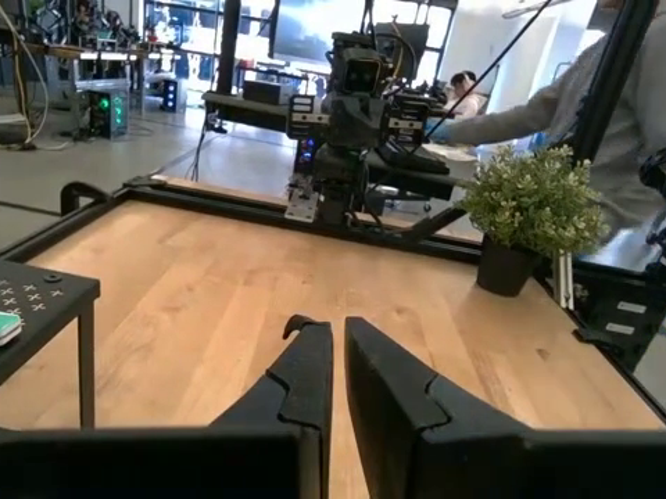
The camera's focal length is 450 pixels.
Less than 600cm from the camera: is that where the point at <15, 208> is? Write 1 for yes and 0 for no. 1
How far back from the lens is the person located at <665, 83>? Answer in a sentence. The z-distance from the camera to the person located at <665, 83> is 90cm.
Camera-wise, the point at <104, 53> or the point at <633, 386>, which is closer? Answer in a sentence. From the camera's viewpoint, the closer of the point at <104, 53> and the point at <633, 386> is the point at <633, 386>.
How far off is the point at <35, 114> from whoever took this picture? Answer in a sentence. The photo places the point at <35, 114> at a depth of 426cm.
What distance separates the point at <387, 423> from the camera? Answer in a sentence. From the look of it, the point at <387, 423> is 7cm from the camera.
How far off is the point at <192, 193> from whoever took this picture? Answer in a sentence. In this image, the depth of the point at <192, 193> is roughly 82cm.
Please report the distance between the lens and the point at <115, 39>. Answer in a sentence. The estimated depth of the point at <115, 39> from the camera is 459cm.
